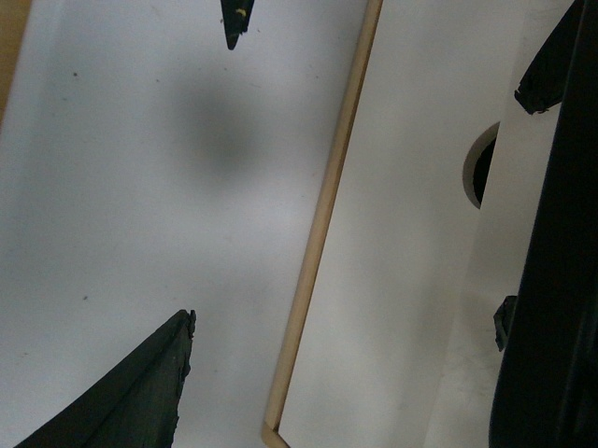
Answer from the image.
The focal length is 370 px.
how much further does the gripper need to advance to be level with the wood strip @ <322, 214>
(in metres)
approx. 0.129 m
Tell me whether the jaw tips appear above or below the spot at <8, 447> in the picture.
above
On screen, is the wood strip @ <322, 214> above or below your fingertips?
above
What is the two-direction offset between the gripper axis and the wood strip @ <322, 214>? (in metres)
right: 0.006 m, down: 0.038 m
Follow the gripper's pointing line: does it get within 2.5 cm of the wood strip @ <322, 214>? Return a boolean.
false
